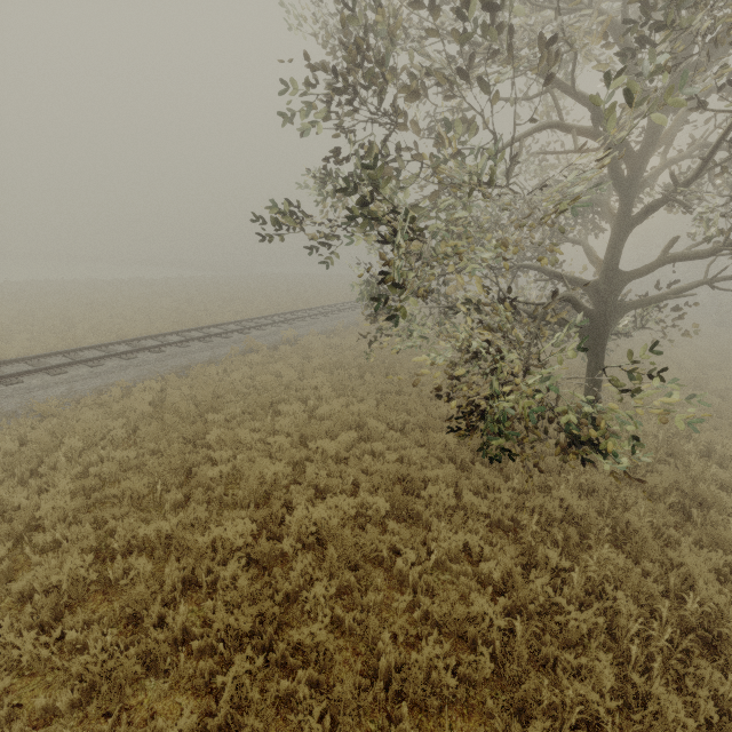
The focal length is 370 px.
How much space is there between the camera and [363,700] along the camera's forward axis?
13.4 feet

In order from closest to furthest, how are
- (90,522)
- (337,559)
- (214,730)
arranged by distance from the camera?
(214,730) < (337,559) < (90,522)

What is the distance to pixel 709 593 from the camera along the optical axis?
5.27m

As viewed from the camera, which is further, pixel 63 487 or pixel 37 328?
pixel 37 328

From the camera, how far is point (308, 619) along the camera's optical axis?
498 centimetres

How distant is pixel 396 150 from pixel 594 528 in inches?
296

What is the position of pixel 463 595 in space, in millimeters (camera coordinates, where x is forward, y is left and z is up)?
(5652, -1510, -3542)

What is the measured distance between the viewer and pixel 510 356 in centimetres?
689

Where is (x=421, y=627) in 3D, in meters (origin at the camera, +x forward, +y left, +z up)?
(5.14, -0.78, -3.67)

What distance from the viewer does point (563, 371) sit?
49.6 feet

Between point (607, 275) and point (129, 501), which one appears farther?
point (607, 275)

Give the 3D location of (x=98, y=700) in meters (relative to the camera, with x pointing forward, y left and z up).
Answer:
(3.82, 2.79, -3.49)

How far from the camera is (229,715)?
12.0ft

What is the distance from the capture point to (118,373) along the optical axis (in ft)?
40.2

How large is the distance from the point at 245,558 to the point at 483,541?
3.87m

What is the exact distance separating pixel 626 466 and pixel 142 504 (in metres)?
8.51

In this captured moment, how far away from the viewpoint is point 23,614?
14.9 feet

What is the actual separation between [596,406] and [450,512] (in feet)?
10.6

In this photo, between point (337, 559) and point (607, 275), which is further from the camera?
point (607, 275)

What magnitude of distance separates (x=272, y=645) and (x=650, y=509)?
7.37 m

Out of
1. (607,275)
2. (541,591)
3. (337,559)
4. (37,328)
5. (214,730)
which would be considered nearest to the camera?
(214,730)

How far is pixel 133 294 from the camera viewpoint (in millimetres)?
28641
